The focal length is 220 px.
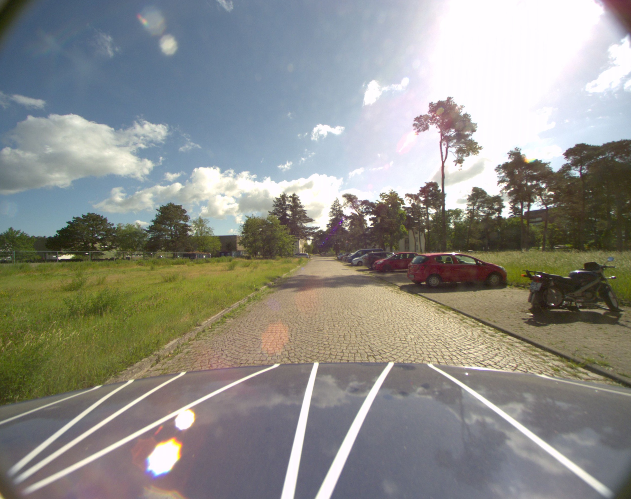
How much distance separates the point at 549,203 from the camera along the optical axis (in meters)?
43.3

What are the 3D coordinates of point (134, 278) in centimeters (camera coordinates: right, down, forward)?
(-1213, 177, 1478)

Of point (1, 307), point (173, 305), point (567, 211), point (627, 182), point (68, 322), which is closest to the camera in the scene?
point (68, 322)

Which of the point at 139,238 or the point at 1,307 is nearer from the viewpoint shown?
the point at 1,307

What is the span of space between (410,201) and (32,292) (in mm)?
81587

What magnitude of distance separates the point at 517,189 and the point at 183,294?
54.5 metres

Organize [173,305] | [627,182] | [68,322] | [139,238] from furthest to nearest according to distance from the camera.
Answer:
[139,238] > [627,182] > [173,305] > [68,322]

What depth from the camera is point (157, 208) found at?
233ft

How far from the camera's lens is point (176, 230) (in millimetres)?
77499

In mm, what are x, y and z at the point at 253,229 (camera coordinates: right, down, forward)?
(-13952, -4997, 48909)

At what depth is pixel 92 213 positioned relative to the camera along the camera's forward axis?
77275mm

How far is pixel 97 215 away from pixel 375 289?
349ft

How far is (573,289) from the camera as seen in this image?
5379 millimetres

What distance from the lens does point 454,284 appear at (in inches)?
361

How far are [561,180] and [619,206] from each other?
13.7 metres

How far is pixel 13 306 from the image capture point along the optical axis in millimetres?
6909

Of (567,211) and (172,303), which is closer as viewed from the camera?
(172,303)

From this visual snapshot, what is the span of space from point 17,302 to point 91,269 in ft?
67.3

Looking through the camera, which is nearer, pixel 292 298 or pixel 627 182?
pixel 292 298

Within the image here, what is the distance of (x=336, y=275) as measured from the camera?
16.8m

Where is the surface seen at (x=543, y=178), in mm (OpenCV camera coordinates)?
(43302, -13893, 42326)

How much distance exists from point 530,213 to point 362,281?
52144 millimetres

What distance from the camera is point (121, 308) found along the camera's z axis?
538 centimetres
